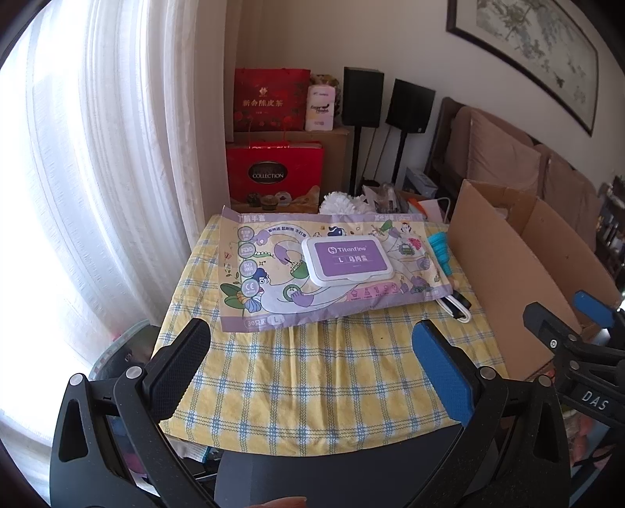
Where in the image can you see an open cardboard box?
(520, 281)

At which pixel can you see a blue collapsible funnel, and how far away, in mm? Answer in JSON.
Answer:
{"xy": [439, 250], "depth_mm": 361}

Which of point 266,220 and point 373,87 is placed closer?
point 266,220

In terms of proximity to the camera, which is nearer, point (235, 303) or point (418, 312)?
point (235, 303)

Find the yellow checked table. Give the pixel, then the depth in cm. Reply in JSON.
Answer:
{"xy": [313, 383], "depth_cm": 22.8}

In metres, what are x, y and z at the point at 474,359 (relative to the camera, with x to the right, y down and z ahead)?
(0.221, 0.144, 0.245)

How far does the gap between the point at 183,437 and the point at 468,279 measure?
477 millimetres

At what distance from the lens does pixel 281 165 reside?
0.663 meters

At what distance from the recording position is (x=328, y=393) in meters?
0.220

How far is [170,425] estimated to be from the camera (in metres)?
0.172

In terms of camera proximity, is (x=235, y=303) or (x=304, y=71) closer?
(x=235, y=303)

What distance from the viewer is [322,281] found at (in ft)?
0.845

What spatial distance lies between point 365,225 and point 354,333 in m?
0.151

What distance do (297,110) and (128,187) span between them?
21.16 inches

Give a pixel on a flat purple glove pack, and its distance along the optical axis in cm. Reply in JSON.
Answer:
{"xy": [313, 273], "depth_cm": 26.3}

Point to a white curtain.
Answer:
(97,176)

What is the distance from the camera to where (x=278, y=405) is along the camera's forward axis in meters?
0.207

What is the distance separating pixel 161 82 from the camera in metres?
0.250

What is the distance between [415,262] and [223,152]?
0.493m

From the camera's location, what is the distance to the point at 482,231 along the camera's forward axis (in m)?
0.319

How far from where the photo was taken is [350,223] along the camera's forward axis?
333mm

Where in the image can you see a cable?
[458, 306]

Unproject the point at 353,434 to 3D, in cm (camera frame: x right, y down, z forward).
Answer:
(4.2, 17.8, 18.4)
